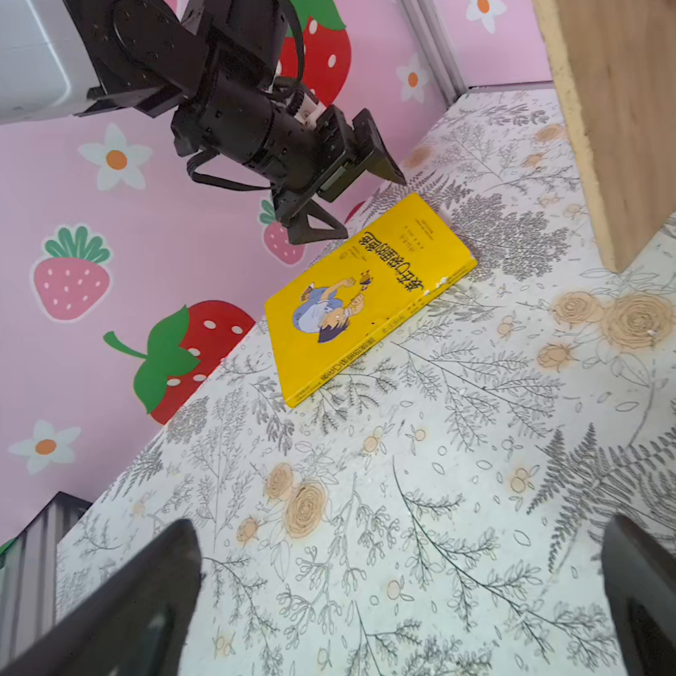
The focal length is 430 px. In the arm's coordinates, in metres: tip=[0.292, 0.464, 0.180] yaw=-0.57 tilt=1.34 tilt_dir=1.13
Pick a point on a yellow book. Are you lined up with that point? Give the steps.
Yellow book: pixel (363, 290)
Where the gripper would land if lowered vertically: (570, 674)
Gap right in the image ≈ -0.106 m
Gap up in the image ≈ 0.275 m
Image right, in the arm's axes = (cos(yaw), sin(yaw)) = (cos(-0.57), sin(-0.57)) = (0.842, -0.540)
Image up, in the arm's axes = (-sin(yaw), cos(yaw)) = (0.540, 0.842)
Move = gap right × image right + gap up × image up = -0.106 × (0.842, -0.540) + 0.275 × (0.540, 0.842) = (0.059, 0.289) m
Target = tip + move = (0.292, 0.464) + (0.059, 0.289) = (0.351, 0.753) m
Length of the move = √(0.059² + 0.289²) = 0.295 m
Lined up (within 0.02 m)? 0.295 ≥ 0.02, so no
